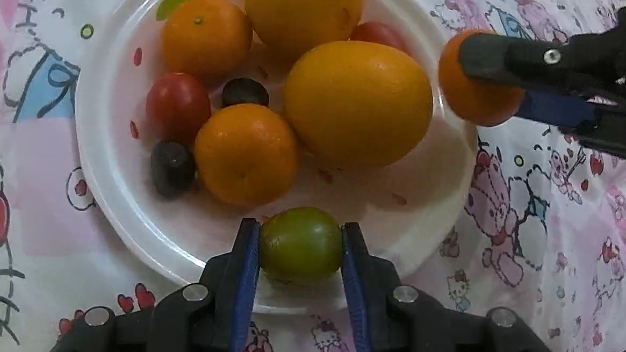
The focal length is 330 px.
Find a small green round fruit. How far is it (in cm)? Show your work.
Pixel: (302, 244)
Opposite edges: (301, 207), (301, 284)
Apparent span = 284 - 207 = 77 px
Actual span ≈ 2.8 cm
Depth = focal length × actual span / apparent span = 330 × 2.8 / 77 = 12.0 cm
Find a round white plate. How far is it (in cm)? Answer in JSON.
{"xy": [108, 146], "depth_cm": 12.4}
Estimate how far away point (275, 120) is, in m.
0.13
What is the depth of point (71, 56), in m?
0.14
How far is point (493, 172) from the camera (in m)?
0.18
